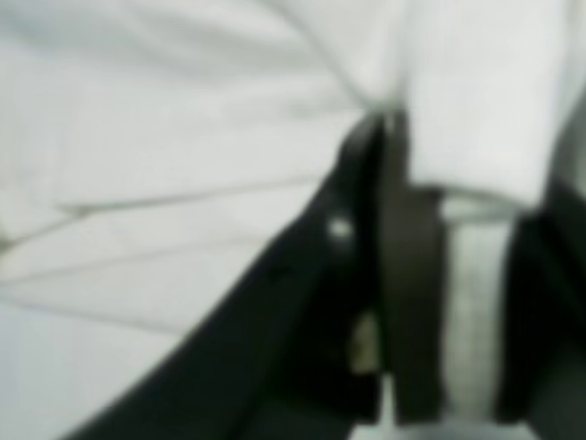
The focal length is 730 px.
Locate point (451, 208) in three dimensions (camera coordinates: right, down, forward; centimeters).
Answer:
(2.0, -0.2, 9.1)

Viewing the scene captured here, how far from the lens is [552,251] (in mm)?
87

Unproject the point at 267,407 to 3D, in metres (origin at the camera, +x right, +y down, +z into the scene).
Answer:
(-0.002, 0.018, 0.071)

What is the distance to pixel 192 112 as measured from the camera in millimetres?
156

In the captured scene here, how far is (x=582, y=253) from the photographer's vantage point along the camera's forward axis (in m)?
0.08

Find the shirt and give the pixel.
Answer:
(481, 19)

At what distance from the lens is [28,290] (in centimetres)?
17.9

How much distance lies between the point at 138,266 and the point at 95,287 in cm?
1.3

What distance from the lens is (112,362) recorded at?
0.17m

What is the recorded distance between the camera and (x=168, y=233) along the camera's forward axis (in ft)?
0.52

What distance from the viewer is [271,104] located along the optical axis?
0.483 ft

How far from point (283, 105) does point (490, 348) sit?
0.230 feet

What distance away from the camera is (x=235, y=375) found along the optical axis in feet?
0.24

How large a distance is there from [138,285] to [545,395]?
0.10 meters

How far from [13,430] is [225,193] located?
9.3 centimetres
